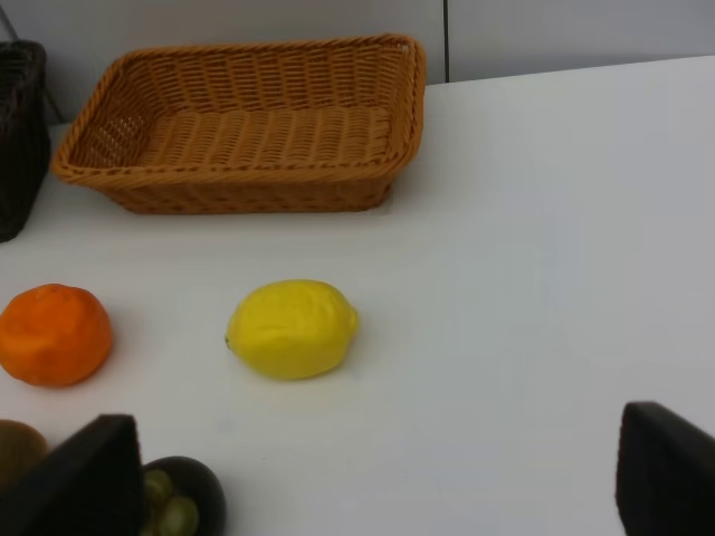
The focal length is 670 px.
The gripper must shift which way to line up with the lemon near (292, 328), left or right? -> left
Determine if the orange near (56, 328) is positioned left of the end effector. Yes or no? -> Yes.
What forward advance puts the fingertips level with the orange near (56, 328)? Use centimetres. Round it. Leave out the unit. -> 29
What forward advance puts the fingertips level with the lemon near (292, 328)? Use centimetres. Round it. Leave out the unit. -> 28
